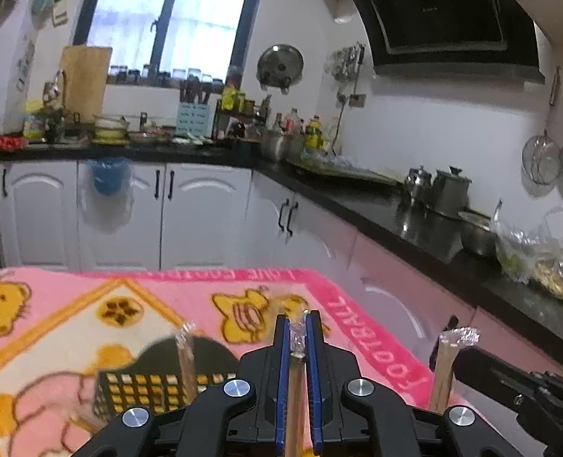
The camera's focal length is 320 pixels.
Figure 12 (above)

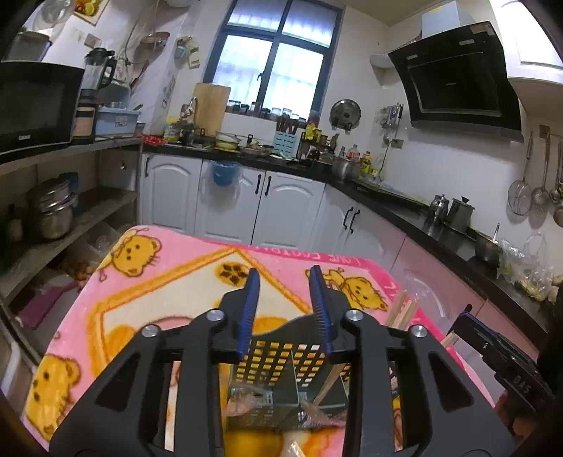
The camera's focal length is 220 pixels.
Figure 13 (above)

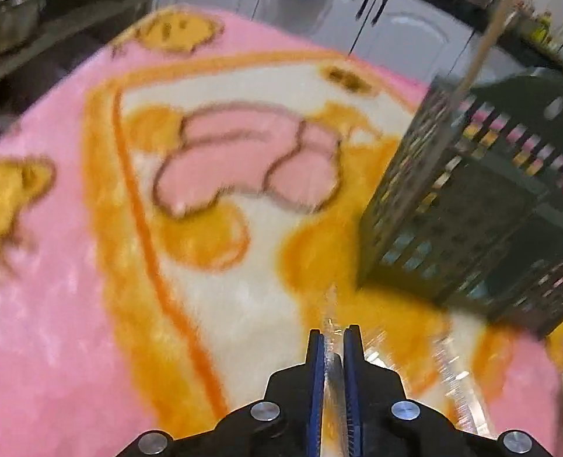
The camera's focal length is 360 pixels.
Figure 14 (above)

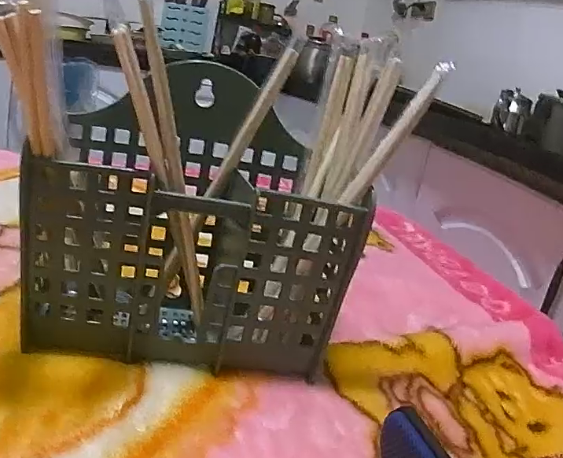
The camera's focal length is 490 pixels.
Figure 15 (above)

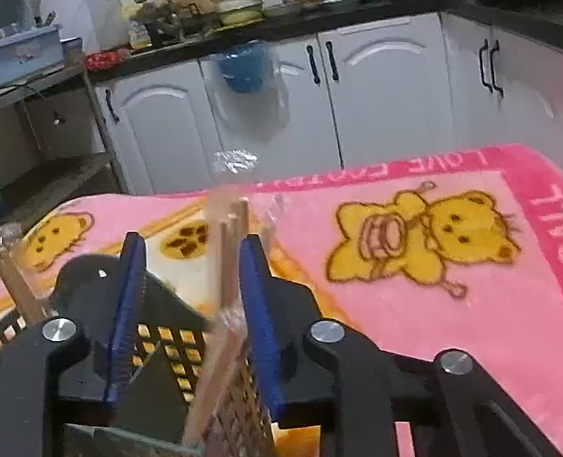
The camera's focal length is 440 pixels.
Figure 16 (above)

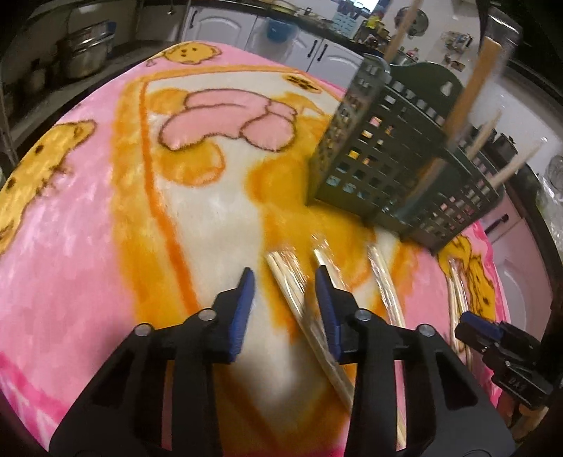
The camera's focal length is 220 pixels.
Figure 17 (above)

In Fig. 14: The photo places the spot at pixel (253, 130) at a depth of 304 mm.
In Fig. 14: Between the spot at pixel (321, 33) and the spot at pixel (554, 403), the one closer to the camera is the spot at pixel (554, 403).
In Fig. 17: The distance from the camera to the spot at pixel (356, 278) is 146 mm.
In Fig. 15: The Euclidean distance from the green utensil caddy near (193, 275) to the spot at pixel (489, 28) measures 1526 mm.
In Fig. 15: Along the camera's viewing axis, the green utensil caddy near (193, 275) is 248 mm out.
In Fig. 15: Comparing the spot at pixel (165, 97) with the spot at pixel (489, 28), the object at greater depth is the spot at pixel (489, 28).
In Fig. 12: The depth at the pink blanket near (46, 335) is 399 mm.
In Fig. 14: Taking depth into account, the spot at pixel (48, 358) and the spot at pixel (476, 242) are 230 mm apart.
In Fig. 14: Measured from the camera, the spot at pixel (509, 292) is 202 mm away.
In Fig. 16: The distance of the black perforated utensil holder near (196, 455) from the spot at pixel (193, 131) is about 1421 mm.
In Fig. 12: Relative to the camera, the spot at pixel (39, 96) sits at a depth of 1393 mm.
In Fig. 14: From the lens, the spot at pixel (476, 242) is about 181 mm away.
